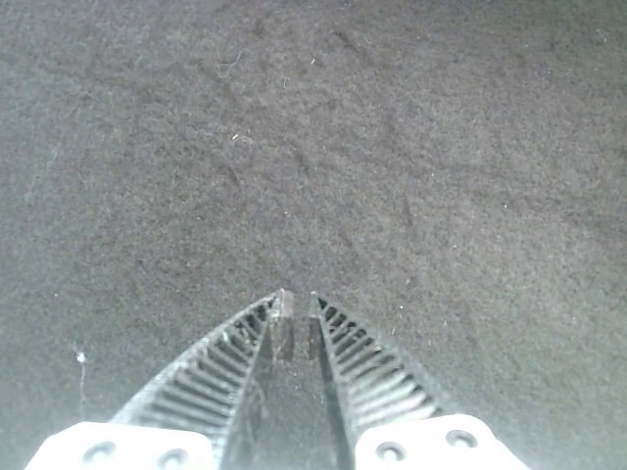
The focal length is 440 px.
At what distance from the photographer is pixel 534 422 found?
144 millimetres

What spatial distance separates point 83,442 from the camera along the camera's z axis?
0.238 ft

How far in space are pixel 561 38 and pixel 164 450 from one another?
0.21 meters

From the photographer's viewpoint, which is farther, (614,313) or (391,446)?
(614,313)

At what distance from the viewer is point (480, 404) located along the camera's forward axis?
0.15 meters

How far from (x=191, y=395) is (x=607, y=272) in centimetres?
14.5

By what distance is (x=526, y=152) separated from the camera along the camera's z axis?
172mm

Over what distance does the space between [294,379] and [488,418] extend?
0.211 feet

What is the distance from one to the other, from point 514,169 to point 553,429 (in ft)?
0.30

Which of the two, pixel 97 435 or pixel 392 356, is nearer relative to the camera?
pixel 97 435

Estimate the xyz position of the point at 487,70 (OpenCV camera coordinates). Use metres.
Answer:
(0.074, -0.065, 0.184)

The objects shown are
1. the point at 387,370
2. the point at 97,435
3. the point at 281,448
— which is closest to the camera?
the point at 97,435

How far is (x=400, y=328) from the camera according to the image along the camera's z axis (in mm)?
157

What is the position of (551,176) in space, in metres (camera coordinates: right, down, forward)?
(0.091, -0.020, 0.168)

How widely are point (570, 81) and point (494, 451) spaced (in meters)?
0.16

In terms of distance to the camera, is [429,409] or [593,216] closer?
[429,409]

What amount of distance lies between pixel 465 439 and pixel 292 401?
85mm

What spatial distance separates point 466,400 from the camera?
14.7 cm

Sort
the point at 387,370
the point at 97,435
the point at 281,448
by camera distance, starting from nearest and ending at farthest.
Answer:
the point at 97,435 < the point at 387,370 < the point at 281,448

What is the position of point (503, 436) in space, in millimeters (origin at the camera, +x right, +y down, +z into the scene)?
(62, 67, 143)

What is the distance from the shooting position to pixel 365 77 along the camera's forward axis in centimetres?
18.8

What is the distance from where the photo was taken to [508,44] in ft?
0.61

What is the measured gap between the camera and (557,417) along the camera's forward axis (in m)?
0.14
